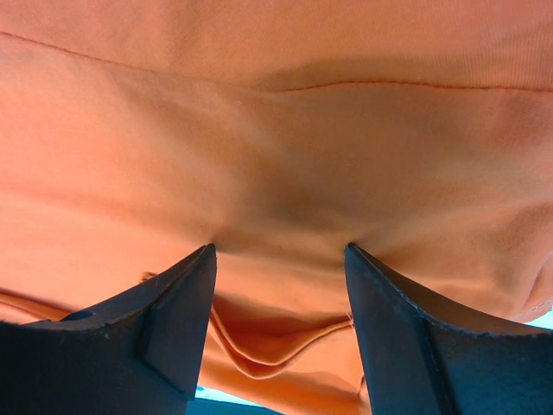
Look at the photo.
estimated 3D distance, pixel (269, 245) to pixel (181, 160) (cm)	5.2
distance from camera to pixel (181, 160) (cm)	12.3
pixel (337, 347) z-depth (cm)	20.2
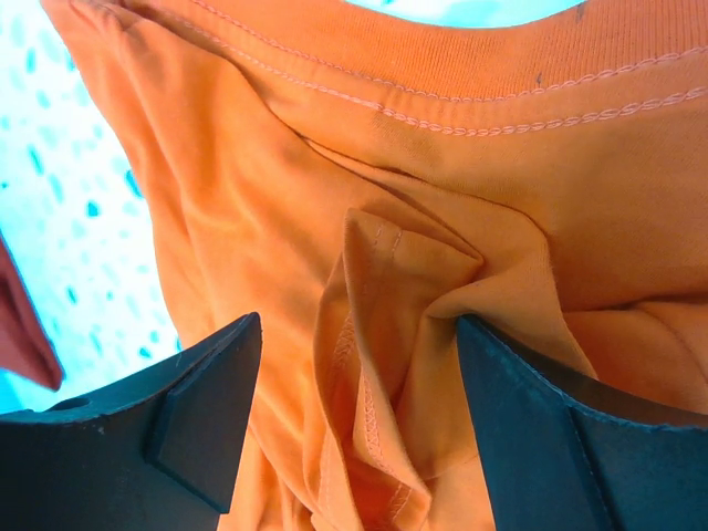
estimated 3D distance, pixel (230, 367) to pixel (224, 177) (cm)	9.4
distance from camera to pixel (230, 367) (cm)	11.4
pixel (628, 141) z-depth (cm)	10.5
